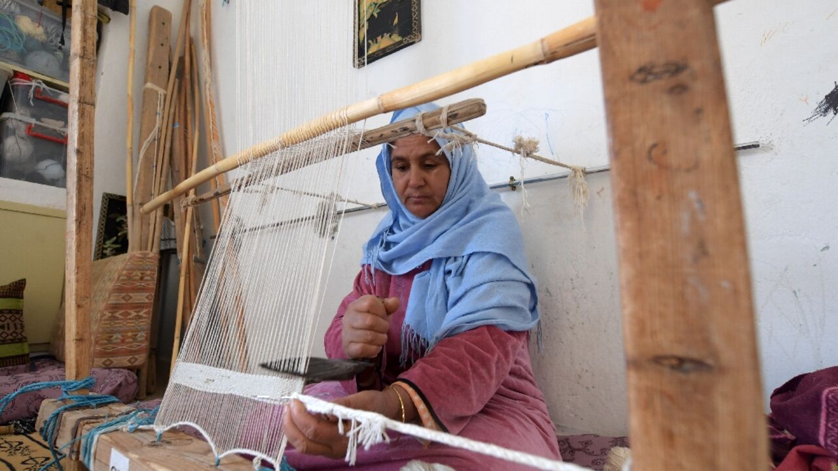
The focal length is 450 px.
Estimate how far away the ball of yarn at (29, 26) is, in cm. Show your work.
Opposite edges: (15, 18), (46, 38)
Actual size ≈ 23.6 cm
Apparent size = sqrt((46 - 15)^2 + (38 - 18)^2) = 37 px
Depth = focal length * actual size / apparent size = 450 * 23.6 / 37 = 287.0 cm
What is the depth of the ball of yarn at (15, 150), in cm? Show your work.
Opposite edges: (1, 148), (33, 148)
Actual size ≈ 19.4 cm
Apparent size = 33 - 1 = 32 px
Depth = focal length * actual size / apparent size = 450 * 19.4 / 32 = 272.8 cm
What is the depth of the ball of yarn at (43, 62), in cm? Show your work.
Opposite edges: (25, 57), (60, 68)
Actual size ≈ 23.7 cm
Apparent size = sqrt((60 - 25)^2 + (68 - 57)^2) = 37 px
Depth = focal length * actual size / apparent size = 450 * 23.7 / 37 = 288.2 cm
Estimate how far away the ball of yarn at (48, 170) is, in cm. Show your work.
Opposite edges: (36, 170), (65, 170)
Actual size ≈ 18.6 cm
Apparent size = 65 - 36 = 29 px
Depth = focal length * actual size / apparent size = 450 * 18.6 / 29 = 288.6 cm
